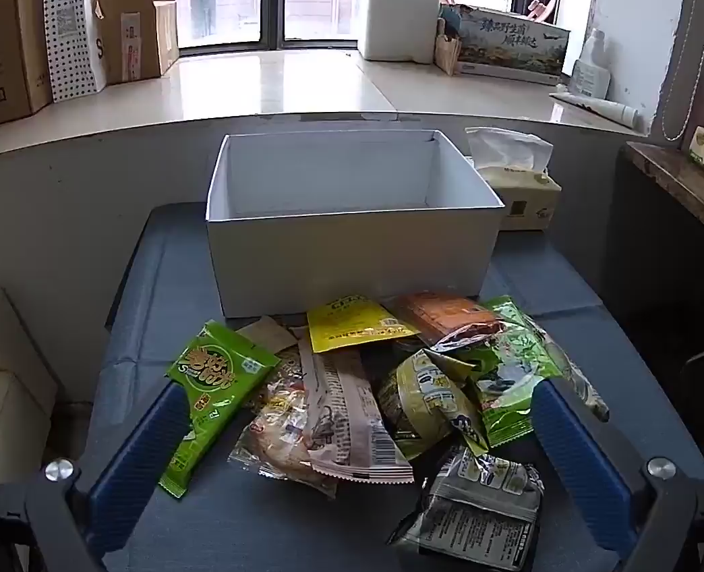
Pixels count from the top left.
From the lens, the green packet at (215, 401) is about 32.2 cm away.
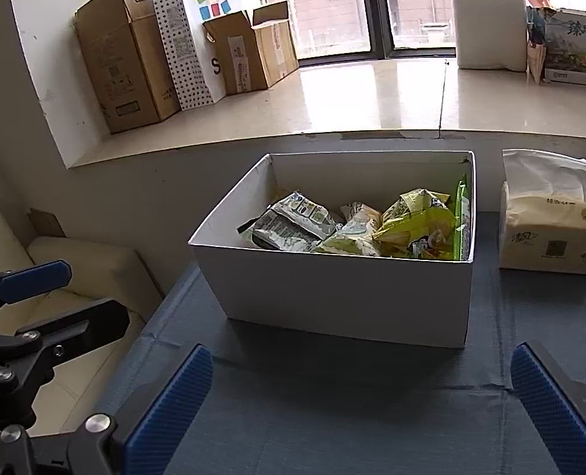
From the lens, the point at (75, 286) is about 104.7 cm away.
